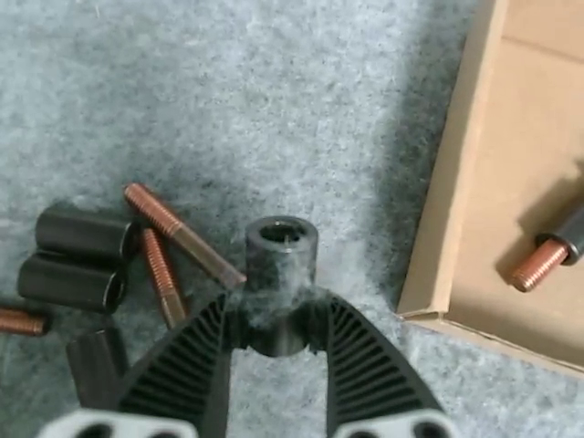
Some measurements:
Query: How far is the box at x=461, y=164 from where the picture was taken?
Result: 14.2 cm
Query: please estimate depth for the sleeve at x=281, y=265
Result: 10.5 cm
Query: distance from camera to the spot at x=29, y=318?
Result: 15.5 cm
Query: Estimate how far from the lens the spot at x=161, y=82 is.
Result: 18.8 cm
Query: Tell me if the spot at x=297, y=117 is nearer to the camera than 10 cm. Reply YES or NO.
Result: NO
